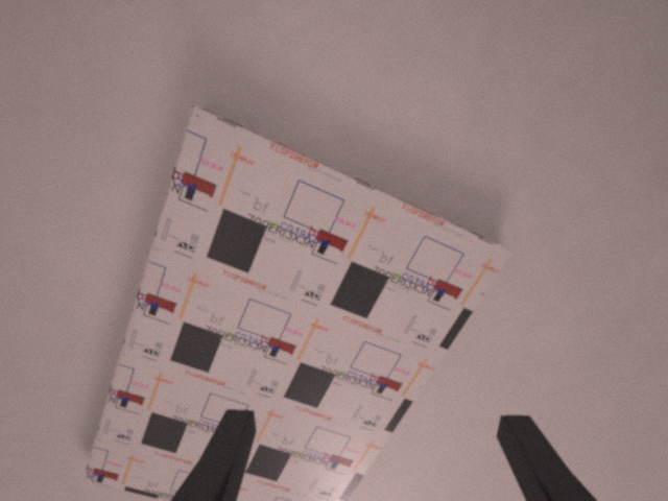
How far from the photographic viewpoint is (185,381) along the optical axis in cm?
17.7

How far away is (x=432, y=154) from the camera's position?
0.499 ft

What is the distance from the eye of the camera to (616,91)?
14.5 centimetres

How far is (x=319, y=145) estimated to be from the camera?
14.9 centimetres

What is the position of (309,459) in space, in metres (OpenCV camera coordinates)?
(-0.014, 0.121, 0.199)

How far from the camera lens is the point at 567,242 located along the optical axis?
16.9 cm

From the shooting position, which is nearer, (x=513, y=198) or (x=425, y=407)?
(x=513, y=198)

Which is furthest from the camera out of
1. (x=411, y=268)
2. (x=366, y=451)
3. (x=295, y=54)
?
(x=366, y=451)

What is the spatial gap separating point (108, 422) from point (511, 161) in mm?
242

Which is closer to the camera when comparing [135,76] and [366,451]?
[135,76]

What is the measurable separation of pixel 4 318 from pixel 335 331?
16.7 cm

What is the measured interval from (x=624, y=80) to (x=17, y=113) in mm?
252

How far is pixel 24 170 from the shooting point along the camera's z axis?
0.149m

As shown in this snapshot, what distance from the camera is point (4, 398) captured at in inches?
7.47

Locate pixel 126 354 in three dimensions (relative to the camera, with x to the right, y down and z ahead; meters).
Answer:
(-0.102, 0.051, 0.170)

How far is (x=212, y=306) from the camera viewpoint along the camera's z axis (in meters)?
0.162

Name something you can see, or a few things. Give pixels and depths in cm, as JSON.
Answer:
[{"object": "book", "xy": [281, 319], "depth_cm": 16.6}]

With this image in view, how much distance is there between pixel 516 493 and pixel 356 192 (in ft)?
0.769
